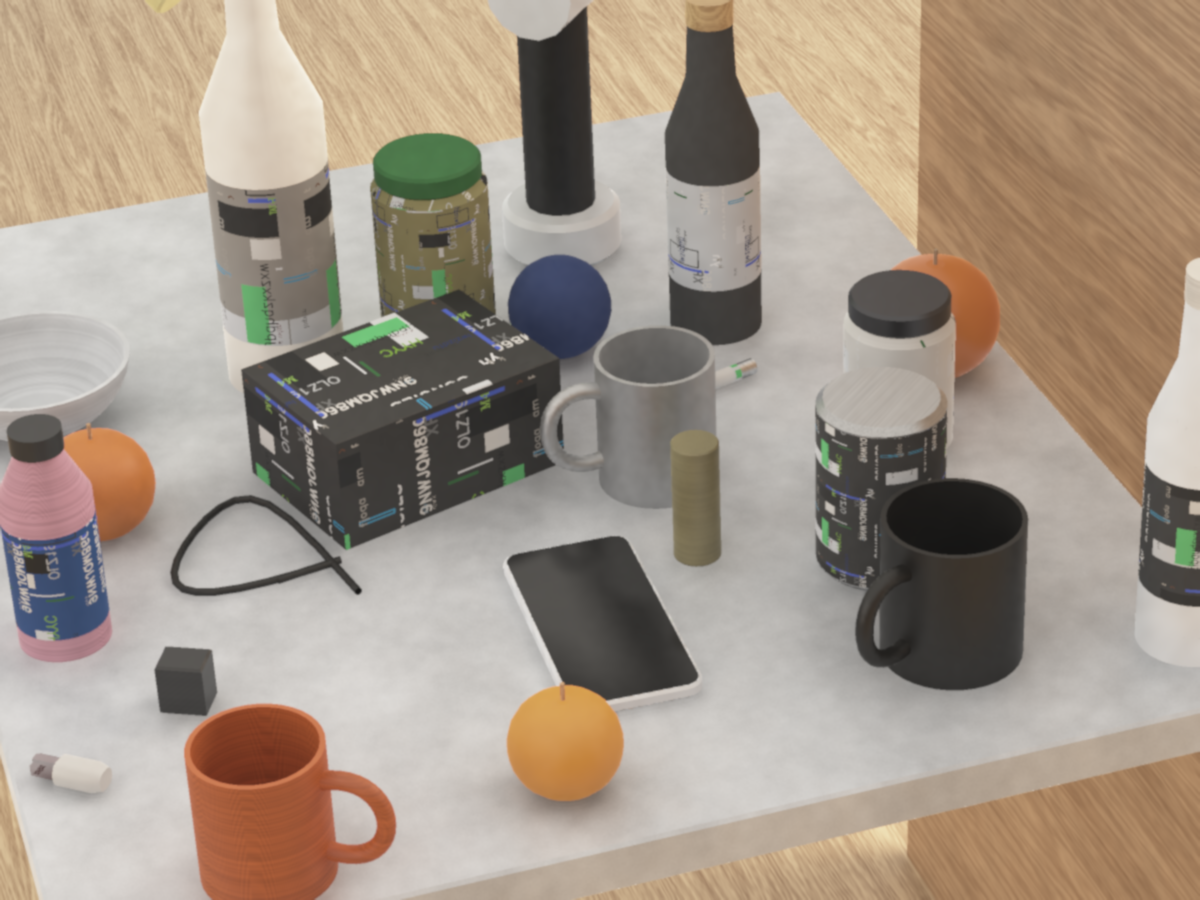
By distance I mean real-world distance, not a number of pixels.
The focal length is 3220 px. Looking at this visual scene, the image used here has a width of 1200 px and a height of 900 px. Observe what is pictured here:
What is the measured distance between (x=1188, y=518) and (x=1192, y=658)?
91 mm

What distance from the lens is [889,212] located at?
3866 mm

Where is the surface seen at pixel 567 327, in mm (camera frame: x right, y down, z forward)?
(-21, -77, 2031)

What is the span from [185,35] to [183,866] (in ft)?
9.395

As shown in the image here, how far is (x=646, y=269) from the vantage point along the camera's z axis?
85.34 inches

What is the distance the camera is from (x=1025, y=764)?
1.707 meters

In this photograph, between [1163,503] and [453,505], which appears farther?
[453,505]

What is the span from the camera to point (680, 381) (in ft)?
6.149

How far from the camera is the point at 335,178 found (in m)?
2.300

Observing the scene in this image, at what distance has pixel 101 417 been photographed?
6.659ft

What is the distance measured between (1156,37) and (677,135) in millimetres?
309

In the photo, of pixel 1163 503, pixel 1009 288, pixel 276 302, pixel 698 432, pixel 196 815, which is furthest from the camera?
pixel 1009 288

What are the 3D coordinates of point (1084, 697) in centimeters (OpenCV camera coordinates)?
(26.2, 13.4, 174.0)

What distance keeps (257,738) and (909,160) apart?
2.461 m

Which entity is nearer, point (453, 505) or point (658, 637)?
point (658, 637)

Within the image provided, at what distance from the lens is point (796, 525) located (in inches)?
74.58

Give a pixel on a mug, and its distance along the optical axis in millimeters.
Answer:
[948, 596], 1718 millimeters

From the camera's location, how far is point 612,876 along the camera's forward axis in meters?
1.657
